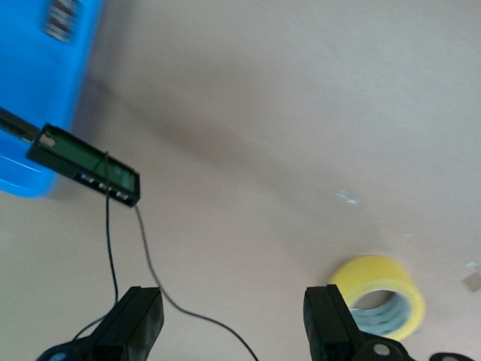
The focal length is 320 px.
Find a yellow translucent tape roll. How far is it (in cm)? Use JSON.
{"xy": [397, 318], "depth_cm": 42.1}
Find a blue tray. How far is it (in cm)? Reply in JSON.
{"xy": [33, 69], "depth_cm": 35.6}
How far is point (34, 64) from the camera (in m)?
0.355
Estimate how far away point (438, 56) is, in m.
0.335
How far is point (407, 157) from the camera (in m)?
0.376
